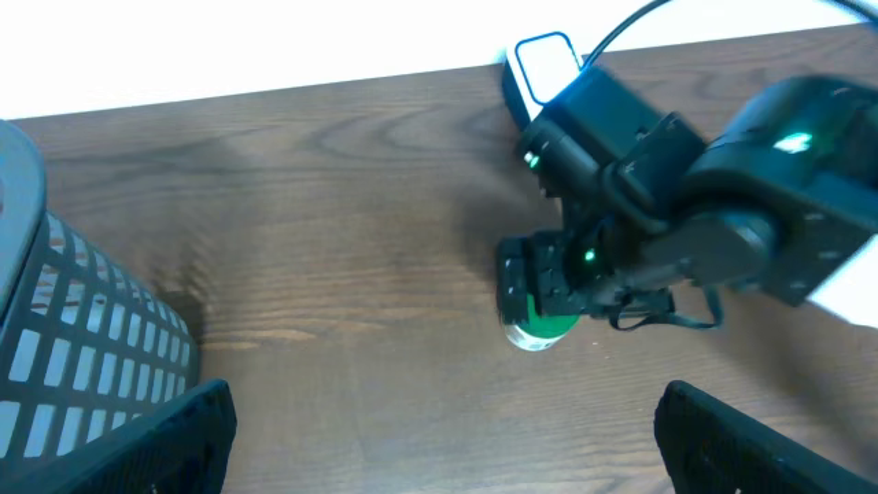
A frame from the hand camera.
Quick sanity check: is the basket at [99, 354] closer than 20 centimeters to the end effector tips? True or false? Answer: False.
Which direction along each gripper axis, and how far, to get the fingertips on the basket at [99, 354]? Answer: 22.4 centimeters left, 11.8 centimeters down, 15.7 centimeters forward.
